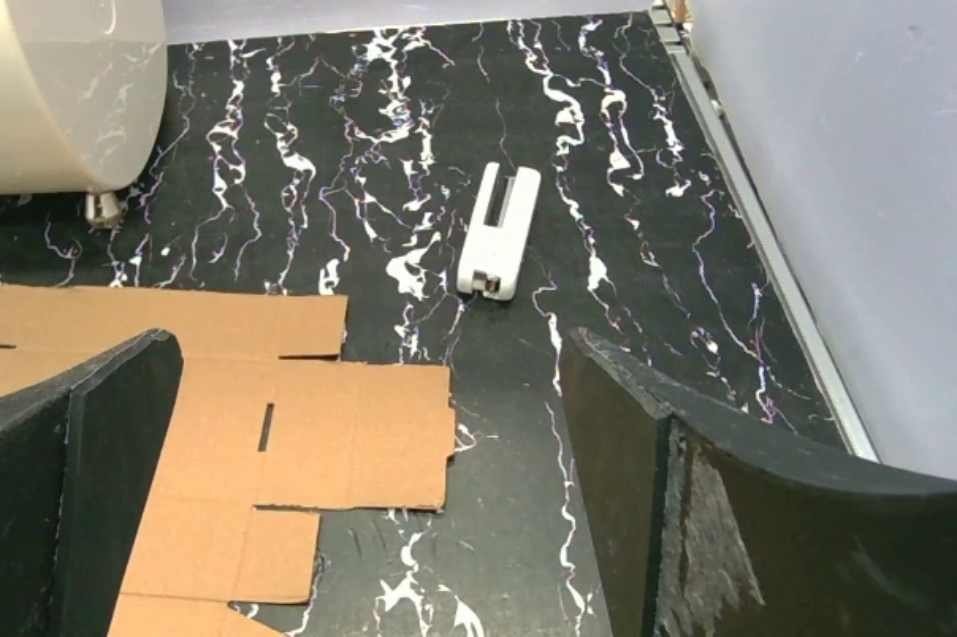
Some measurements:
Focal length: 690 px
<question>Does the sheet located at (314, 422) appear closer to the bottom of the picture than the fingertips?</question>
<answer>yes</answer>
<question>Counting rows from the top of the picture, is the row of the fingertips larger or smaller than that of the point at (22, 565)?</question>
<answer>smaller</answer>
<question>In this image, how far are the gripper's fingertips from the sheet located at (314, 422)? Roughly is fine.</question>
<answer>264 mm</answer>
